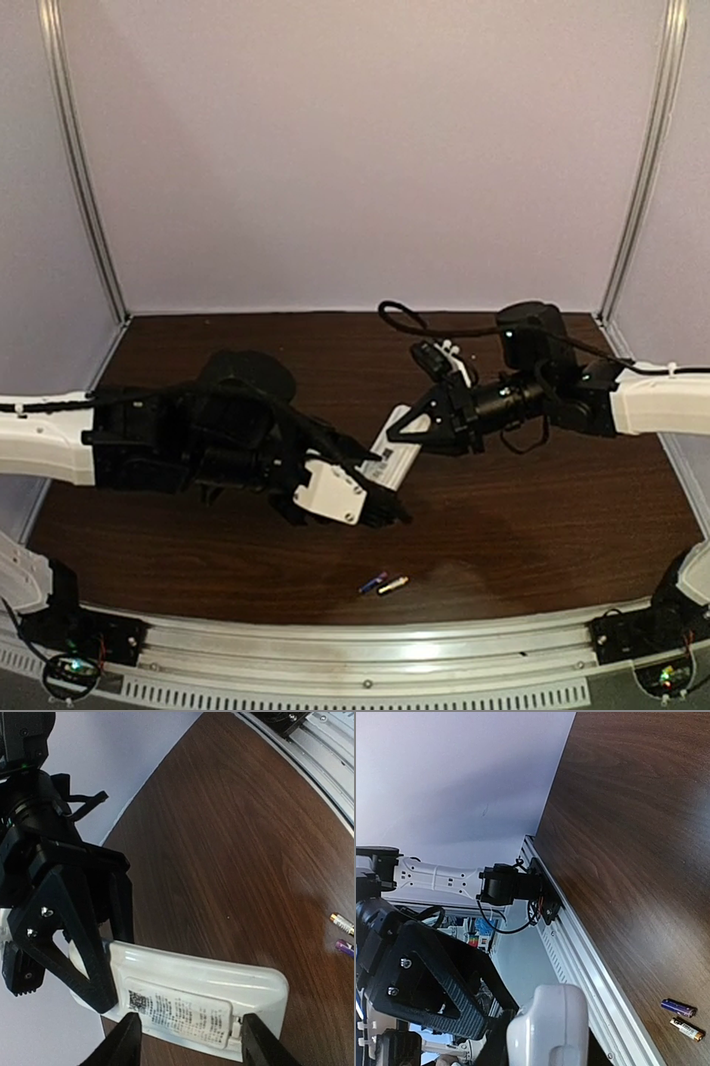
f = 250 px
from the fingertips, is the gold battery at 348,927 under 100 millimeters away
no

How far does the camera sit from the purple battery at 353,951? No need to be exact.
208 millimeters, roughly.

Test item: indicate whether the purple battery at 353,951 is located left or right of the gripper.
It's right for the purple battery at 353,951.

